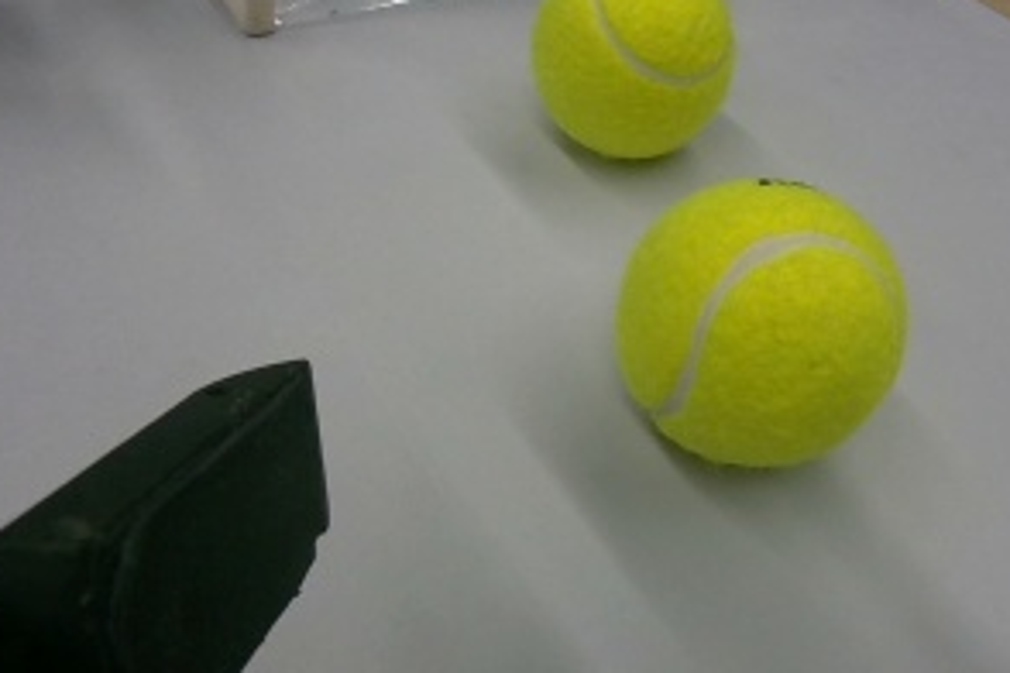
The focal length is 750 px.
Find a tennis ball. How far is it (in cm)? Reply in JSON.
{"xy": [760, 307], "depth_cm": 14.5}
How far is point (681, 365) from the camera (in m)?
0.154
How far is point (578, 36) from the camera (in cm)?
21.9
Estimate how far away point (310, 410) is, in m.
0.084
